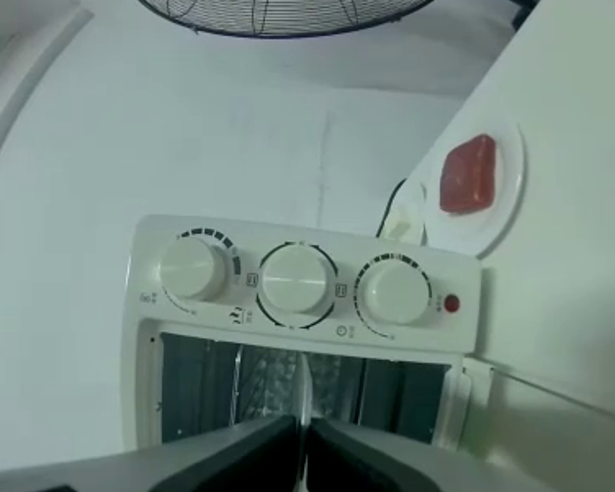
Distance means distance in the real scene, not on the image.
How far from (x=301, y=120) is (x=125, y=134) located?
425mm

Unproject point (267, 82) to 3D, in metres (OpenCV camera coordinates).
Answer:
(-0.094, -0.397, 0.563)

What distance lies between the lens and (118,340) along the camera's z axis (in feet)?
1.24

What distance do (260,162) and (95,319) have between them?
17.98 inches

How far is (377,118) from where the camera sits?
1.751 ft

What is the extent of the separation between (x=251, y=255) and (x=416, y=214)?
0.24 m

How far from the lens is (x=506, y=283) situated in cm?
15.3

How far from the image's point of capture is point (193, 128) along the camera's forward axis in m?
0.52

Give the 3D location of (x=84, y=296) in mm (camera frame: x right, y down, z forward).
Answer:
(-463, 81, 401)

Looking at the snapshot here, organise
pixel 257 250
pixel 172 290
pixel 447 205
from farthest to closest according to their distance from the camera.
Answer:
pixel 447 205 → pixel 257 250 → pixel 172 290

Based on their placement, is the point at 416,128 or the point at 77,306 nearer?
the point at 77,306

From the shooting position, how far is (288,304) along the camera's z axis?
13.1cm

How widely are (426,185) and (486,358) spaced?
0.746 ft

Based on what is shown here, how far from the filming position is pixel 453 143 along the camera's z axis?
0.826ft

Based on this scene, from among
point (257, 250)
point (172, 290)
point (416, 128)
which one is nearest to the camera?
point (172, 290)

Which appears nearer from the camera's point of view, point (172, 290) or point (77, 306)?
point (172, 290)

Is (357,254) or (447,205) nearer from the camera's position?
(357,254)

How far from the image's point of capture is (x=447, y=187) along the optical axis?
226mm

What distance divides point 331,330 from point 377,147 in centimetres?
46.8

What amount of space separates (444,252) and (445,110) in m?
0.59

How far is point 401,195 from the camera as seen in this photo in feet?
1.27

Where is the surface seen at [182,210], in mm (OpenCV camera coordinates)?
(-241, -77, 458)

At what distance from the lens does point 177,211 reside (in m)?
0.46
